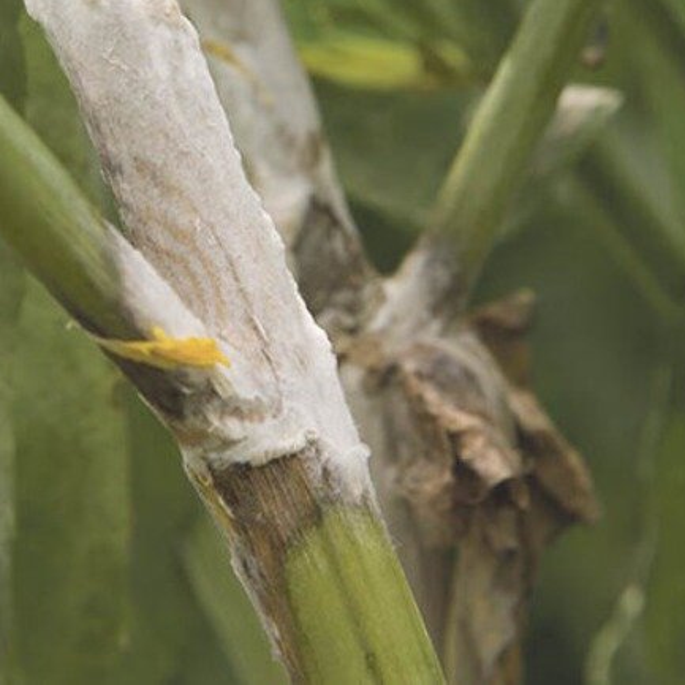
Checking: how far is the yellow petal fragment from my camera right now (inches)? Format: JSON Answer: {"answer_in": 13.3}
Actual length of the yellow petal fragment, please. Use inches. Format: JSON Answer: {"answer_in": 0.5}
